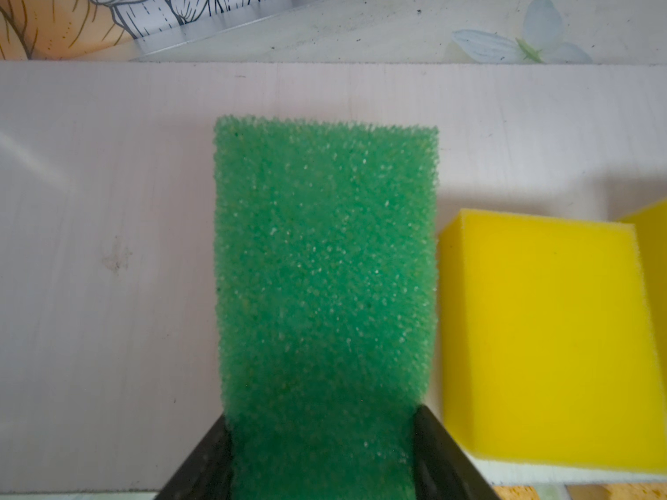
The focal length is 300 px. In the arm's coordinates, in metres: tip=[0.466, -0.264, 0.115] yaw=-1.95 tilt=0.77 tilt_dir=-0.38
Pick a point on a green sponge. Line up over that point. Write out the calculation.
Green sponge: pixel (325, 214)
Spot straight below the gripper: (325, 427)
Offset right in the image ~ 0.000 m
Offset up in the image ~ 0.057 m
Image right, in the arm's axes = (cos(yaw), sin(yaw)) = (cos(-1.95), sin(-1.95)) = (-0.370, -0.929)
Image up, in the arm's axes = (-sin(yaw), cos(yaw)) = (0.929, -0.370)
Move = offset right * image right + offset up * image up = 0.000 * (-0.370, -0.929) + 0.057 * (0.929, -0.370) = (0.053, -0.021) m
Goal = tip + move = (0.466, -0.264) + (0.053, -0.021) = (0.519, -0.285) m
Length of the move = sqrt(0.053**2 + (-0.021)**2) = 0.057 m
Lined up before the move (within 0.02 m)? 0.057 >= 0.02, so no
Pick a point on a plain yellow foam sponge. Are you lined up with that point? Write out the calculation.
Plain yellow foam sponge: pixel (551, 385)
Spot straight below the gripper: (325, 427)
Offset right in the image ~ 0.080 m
Offset up in the image ~ 0.010 m
Image right, in the arm's axes = (cos(yaw), sin(yaw)) = (cos(-1.95), sin(-1.95)) = (-0.370, -0.929)
Image up, in the arm's axes = (-sin(yaw), cos(yaw)) = (0.929, -0.370)
Move = offset right * image right + offset up * image up = 0.080 * (-0.370, -0.929) + 0.010 * (0.929, -0.370) = (-0.020, -0.078) m
Goal = tip + move = (0.466, -0.264) + (-0.020, -0.078) = (0.446, -0.342) m
Length of the move = sqrt((-0.020)**2 + (-0.078)**2) = 0.081 m
Lined up (within 0.02 m)? 0.081 >= 0.02, so no
